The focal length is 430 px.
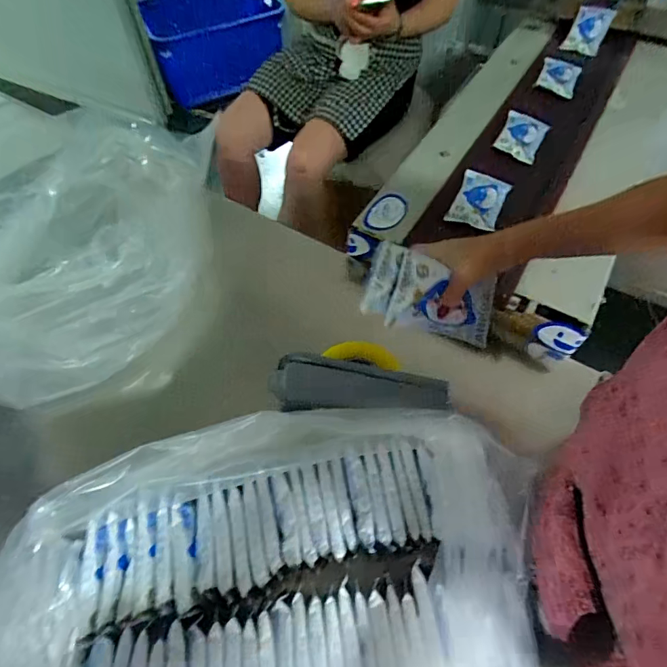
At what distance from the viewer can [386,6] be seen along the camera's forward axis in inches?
38.76

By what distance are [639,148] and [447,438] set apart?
111.7cm

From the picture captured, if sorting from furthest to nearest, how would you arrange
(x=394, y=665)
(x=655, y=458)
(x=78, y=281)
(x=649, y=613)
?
(x=78, y=281) > (x=394, y=665) > (x=655, y=458) > (x=649, y=613)

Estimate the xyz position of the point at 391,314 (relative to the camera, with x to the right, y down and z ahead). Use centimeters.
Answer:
(6.3, -2.0, 47.3)

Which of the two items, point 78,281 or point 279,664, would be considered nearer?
point 279,664

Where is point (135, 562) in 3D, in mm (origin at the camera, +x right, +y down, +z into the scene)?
(-227, 263, 488)

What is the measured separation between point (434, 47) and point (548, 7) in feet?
1.12

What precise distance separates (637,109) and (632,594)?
1265 millimetres

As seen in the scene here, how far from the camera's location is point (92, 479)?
47.7 cm

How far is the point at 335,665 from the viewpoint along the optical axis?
0.44 metres

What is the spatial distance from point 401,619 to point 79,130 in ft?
3.08

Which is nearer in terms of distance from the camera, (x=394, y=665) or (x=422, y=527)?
(x=394, y=665)

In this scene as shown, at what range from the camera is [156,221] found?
84.9cm

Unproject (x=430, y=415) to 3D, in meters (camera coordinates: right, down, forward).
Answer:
(0.122, 0.104, 0.548)

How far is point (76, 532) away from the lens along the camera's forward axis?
1.579 feet

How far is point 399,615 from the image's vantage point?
0.45 meters

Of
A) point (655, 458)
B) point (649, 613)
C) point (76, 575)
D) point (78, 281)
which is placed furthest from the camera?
point (78, 281)

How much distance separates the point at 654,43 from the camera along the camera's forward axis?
41.66 inches

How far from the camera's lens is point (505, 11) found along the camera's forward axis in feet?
3.88

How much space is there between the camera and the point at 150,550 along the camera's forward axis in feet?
1.63

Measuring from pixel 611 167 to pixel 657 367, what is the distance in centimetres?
112.0

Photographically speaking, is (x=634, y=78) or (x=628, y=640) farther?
(x=634, y=78)

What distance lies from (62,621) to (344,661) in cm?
29.6
